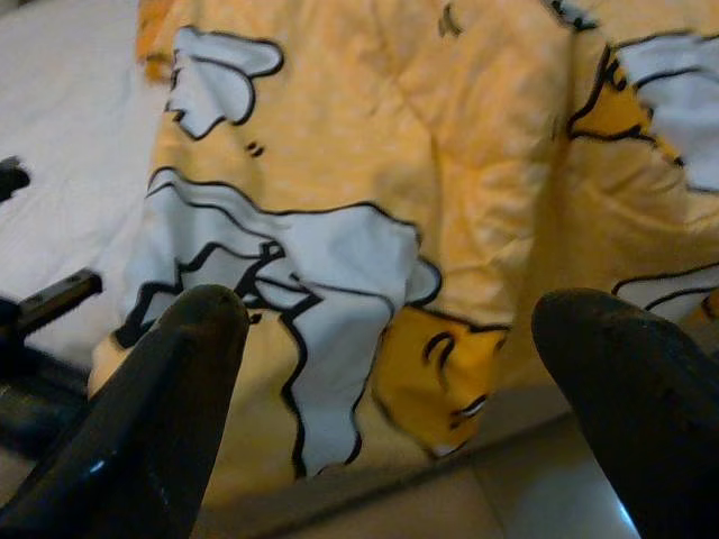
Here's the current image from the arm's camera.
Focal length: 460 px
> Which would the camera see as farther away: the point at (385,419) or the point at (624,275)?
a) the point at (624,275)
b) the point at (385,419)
a
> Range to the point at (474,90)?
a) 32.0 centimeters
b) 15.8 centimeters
a
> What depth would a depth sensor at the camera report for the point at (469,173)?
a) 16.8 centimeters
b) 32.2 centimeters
b
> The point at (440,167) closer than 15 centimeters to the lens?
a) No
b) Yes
a
